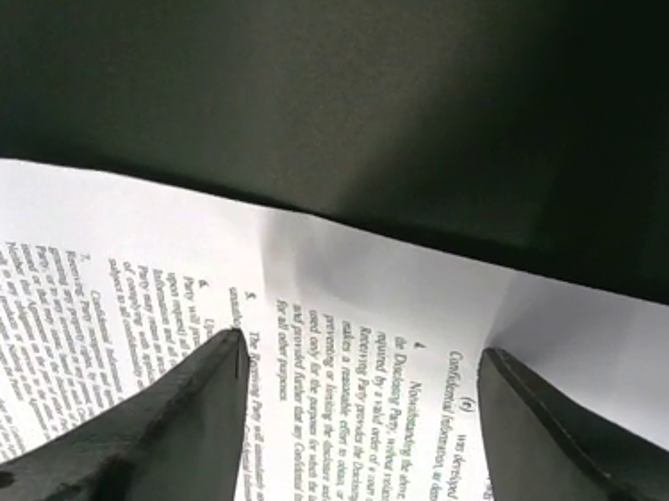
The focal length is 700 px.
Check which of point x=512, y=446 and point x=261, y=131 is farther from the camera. Point x=261, y=131
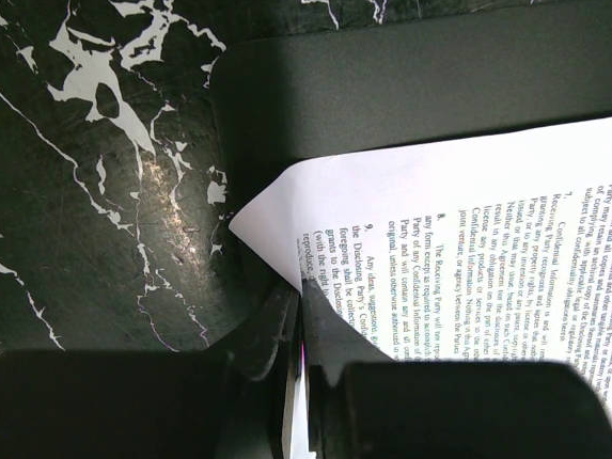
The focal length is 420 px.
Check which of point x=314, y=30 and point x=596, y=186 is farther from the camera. Point x=596, y=186
